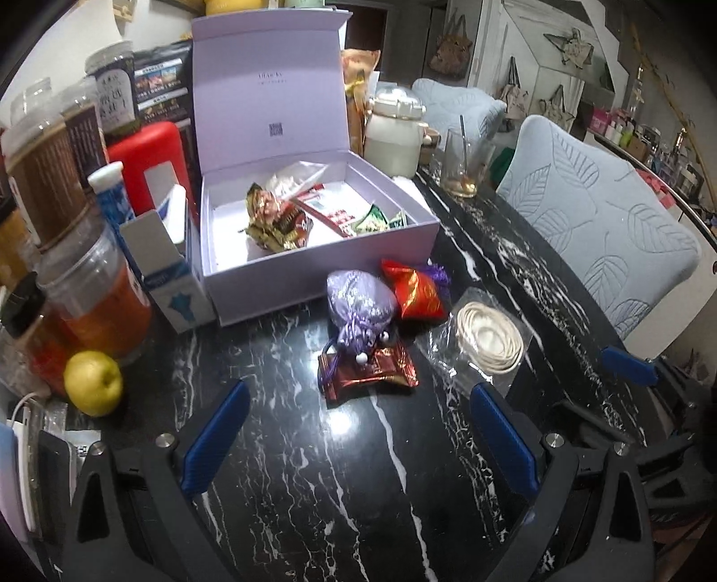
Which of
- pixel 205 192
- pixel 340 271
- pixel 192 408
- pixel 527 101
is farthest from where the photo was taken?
pixel 527 101

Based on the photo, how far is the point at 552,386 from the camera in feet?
0.67

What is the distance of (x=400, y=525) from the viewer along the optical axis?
13.2 cm

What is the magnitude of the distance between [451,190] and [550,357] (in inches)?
12.83

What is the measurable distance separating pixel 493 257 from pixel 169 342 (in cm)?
37.8

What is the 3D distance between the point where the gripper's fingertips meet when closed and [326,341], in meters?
0.10

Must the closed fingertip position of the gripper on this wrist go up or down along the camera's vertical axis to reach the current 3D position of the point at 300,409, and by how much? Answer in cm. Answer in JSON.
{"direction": "down", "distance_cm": 4.1}

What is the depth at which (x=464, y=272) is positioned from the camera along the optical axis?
296mm

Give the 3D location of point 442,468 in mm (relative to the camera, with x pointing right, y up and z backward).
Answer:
(59, -115, -159)

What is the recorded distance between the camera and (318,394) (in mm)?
192

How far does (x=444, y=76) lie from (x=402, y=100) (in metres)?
2.22

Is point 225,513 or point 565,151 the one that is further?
point 565,151

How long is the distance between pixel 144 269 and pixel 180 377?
9.1 centimetres

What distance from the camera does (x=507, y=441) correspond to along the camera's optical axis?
7.2cm

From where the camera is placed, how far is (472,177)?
40.3 centimetres

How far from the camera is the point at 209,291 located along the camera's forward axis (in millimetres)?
191

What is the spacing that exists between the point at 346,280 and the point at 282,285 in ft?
0.17

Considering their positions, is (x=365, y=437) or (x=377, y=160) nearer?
(x=365, y=437)

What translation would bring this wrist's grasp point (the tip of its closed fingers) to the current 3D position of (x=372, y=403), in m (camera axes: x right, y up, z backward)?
(0.011, -0.038, -0.060)

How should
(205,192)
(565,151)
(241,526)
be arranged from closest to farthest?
(241,526), (205,192), (565,151)

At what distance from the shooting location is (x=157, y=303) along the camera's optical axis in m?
0.18

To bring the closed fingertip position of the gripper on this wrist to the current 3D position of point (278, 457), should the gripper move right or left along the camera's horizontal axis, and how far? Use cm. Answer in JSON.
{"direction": "left", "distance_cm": 5.2}

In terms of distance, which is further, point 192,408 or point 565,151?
point 565,151

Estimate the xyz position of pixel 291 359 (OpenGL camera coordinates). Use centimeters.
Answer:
(-5.2, -4.4, -20.8)

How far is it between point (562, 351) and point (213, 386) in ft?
1.09

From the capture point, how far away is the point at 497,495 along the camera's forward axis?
0.14m

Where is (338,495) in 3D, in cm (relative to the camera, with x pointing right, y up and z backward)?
(-1.2, -12.3, -14.5)
